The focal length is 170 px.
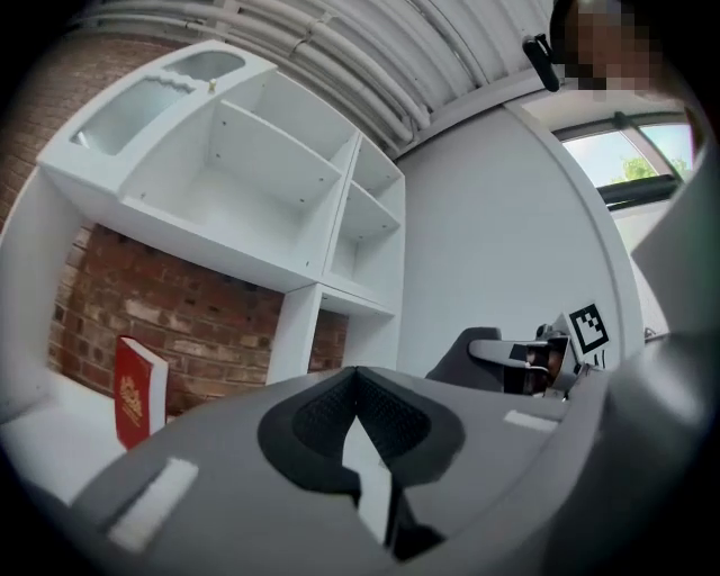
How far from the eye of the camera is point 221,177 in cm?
40.8

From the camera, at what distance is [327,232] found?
0.379m

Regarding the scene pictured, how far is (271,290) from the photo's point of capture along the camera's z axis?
1.844 feet

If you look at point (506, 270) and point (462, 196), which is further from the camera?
point (462, 196)

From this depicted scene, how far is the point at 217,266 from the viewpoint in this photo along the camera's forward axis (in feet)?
1.167

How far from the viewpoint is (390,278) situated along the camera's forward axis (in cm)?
58.1

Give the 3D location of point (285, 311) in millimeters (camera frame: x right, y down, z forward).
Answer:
(-209, 71, 462)

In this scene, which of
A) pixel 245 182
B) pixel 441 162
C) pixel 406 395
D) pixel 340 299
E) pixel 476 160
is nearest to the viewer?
pixel 406 395

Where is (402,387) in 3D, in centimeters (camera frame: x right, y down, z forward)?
(2.2, 5.1, 7.6)

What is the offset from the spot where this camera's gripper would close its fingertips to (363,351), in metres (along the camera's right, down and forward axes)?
(0.011, 0.169, 0.445)

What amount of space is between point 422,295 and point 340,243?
1.639 ft

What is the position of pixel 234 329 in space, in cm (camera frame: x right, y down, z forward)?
(-39.2, 13.6, 46.1)

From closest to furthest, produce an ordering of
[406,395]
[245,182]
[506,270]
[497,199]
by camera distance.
[406,395], [245,182], [506,270], [497,199]

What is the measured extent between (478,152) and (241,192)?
1.383m

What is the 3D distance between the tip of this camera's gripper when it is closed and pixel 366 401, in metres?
0.024

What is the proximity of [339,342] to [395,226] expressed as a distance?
539 mm

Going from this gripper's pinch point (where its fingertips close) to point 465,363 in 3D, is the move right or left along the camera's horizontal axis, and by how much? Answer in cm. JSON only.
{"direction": "right", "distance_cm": 13.4}

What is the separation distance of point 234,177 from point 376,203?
491mm

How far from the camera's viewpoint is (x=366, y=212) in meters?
0.572

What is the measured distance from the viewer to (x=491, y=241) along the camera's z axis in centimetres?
68.1

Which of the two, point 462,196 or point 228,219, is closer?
point 228,219

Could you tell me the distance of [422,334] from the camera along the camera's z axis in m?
0.798

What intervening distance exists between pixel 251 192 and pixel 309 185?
0.209m

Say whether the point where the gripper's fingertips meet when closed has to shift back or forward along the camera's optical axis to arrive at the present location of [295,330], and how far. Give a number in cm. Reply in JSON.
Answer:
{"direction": "forward", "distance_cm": 25.1}

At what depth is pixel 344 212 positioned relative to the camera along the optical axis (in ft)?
1.920

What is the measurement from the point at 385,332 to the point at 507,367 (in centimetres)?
36.4

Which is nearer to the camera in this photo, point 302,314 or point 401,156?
point 302,314
